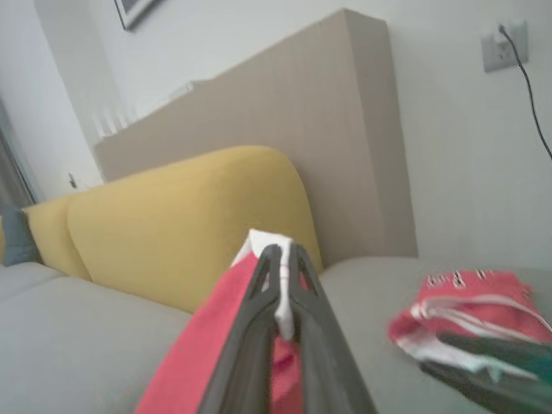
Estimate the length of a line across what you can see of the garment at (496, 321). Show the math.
Actual size ≈ 15.9 cm
Endpoints: (400, 313), (550, 326)
Size in the image = √((550 − 400)² + (326 − 313)²) = 151 px
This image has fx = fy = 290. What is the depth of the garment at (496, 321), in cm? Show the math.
Depth = focal length × actual size ÷ size in the image = 290 × 15.9 ÷ 151 = 30.5 cm
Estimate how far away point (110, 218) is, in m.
0.908
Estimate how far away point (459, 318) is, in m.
0.321
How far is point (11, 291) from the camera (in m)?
1.198
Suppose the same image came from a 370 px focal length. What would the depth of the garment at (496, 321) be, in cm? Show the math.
Depth = focal length × actual size ÷ size in the image = 370 × 15.9 ÷ 151 = 39.0 cm
